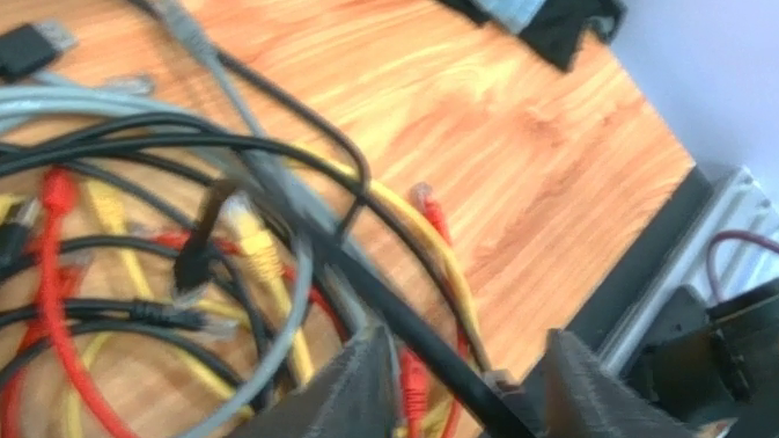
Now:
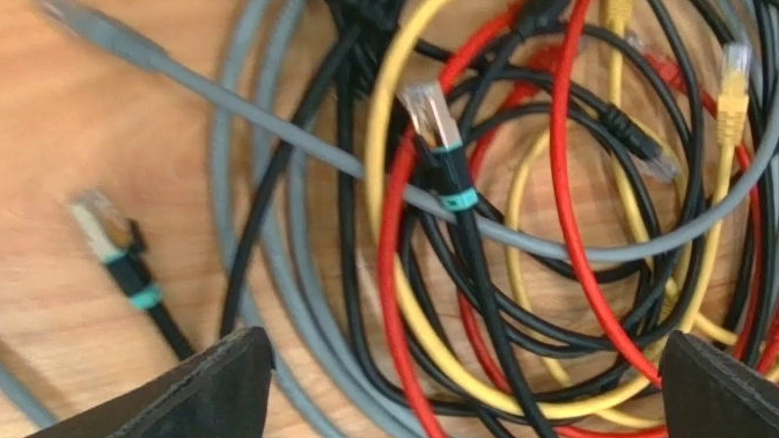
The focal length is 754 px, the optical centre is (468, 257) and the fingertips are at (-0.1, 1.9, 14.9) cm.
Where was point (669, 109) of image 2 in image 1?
[208, 272]
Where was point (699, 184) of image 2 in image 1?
[263, 325]
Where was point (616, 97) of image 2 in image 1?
[143, 289]
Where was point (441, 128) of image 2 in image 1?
out of view
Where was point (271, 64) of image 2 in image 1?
out of view
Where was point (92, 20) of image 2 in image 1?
out of view
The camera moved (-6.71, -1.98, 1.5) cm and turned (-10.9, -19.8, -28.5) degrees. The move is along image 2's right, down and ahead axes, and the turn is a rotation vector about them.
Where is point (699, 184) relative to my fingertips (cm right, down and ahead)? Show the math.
Same point in image 1: (263, 325)
Lens distortion: small
With the camera's turn undone = (263, 325) rotated by (10.9, 19.8, 28.5) degrees = (546, 145)
Parallax in x = 546 - 699 = -153 px
Pixels from centre = 546 - 468 = 78 px
Depth = (focal length × move right - pixels from centre × move ahead) / parallax = (754 × (-6.71) - 78 × 1.5) / (-153) = (-5059.34 - 117) / (-153) = -5176.34 / (-153) = 33.8 cm
Right of the camera = (x - centre x) × depth / focal length = (699 - 468) × 33.8 / 754 = 10.4 cm
Down from the camera = (y - centre y) × depth / focal length = (184 - 257) × 33.8 / 754 = -3.3 cm
Offset = (right, down, depth) - fingertips = (10.4, -3.3, 33.8) - (-0.1, 1.9, 14.9) = (10.5, -5.2, 18.9) cm
Would closing now pinch that exact spot? no
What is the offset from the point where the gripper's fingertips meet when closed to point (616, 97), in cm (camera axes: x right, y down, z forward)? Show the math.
Same point in image 1: (143, 289)
Lens distortion: small
With the camera's turn undone = (143, 289) rotated by (10.9, 19.8, 28.5) degrees = (465, 63)
Parallax in x = 465 - 616 = -151 px
Pixels from centre = 465 - 468 = -3 px
Depth = (focal length × move right - pixels from centre × move ahead) / parallax = (754 × (-6.71) - (-3) × 1.5) / (-151) = (-5059.34 - (-4.5)) / (-151) = -5054.84 / (-151) = 33.5 cm
Right of the camera = (x - centre x) × depth / focal length = (616 - 468) × 33.5 / 754 = 6.6 cm
Down from the camera = (y - centre y) × depth / focal length = (97 - 257) × 33.5 / 754 = -7.1 cm
Offset = (right, down, depth) - fingertips = (6.6, -7.1, 33.5) - (-0.1, 1.9, 14.9) = (6.7, -9.0, 18.6) cm
Would closing now pinch that exact spot? no
